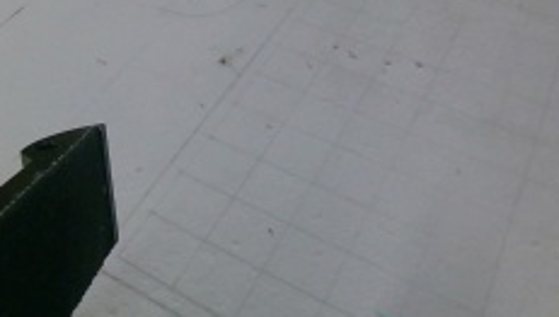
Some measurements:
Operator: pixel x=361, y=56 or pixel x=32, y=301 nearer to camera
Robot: pixel x=32, y=301
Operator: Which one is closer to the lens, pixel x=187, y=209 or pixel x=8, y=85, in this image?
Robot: pixel x=187, y=209
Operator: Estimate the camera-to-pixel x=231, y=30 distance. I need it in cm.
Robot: roughly 25.7 centimeters
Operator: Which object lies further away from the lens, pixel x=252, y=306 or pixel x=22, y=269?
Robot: pixel x=252, y=306
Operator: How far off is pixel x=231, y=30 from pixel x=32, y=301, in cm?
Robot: roughly 20.0 centimeters
